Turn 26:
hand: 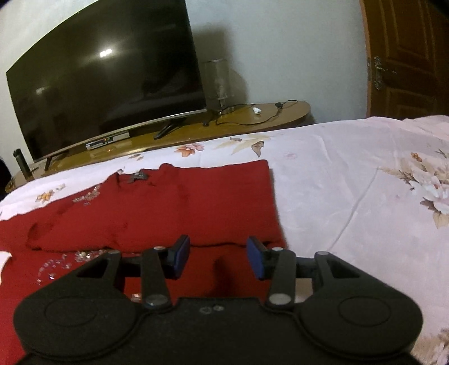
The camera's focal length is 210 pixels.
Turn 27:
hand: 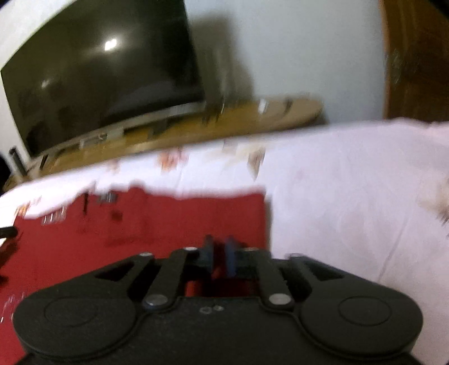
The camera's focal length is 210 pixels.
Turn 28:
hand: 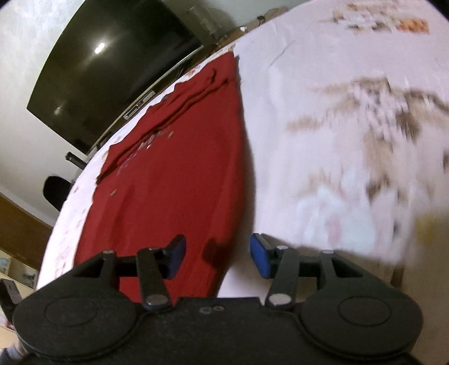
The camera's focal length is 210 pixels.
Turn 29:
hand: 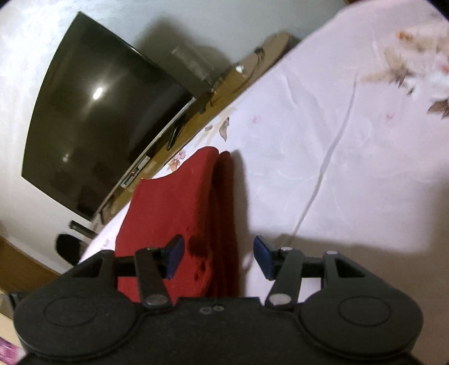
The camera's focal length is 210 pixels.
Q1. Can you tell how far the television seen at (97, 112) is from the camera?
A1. 829 millimeters

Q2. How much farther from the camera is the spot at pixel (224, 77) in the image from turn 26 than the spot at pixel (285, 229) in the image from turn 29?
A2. 737 millimeters

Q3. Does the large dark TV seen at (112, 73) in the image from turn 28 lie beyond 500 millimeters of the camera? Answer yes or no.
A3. yes

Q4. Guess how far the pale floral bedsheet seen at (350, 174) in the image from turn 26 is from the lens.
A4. 287 millimeters

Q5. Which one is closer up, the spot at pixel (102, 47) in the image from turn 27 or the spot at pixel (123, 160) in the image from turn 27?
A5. the spot at pixel (123, 160) in the image from turn 27

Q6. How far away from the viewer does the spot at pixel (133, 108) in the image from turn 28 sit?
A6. 1152 millimeters

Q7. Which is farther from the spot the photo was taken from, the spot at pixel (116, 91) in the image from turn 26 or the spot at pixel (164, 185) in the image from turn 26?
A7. the spot at pixel (116, 91) in the image from turn 26

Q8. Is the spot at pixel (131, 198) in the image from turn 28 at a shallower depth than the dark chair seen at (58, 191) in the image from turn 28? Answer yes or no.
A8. yes

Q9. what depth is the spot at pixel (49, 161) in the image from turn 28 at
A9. 1755 millimeters

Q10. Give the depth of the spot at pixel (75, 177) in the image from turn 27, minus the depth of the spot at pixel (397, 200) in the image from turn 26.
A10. 193 millimeters

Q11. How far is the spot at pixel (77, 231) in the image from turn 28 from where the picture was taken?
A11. 475 millimeters

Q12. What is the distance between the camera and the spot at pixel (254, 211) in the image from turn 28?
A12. 176 millimeters

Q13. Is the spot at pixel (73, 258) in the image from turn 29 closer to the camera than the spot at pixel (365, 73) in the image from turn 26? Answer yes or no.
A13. no

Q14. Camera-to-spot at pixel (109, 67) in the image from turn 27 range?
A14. 669 millimeters

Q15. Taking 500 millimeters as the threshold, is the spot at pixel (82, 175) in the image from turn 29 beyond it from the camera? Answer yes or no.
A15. yes

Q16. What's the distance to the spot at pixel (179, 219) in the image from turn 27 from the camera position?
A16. 215 millimeters

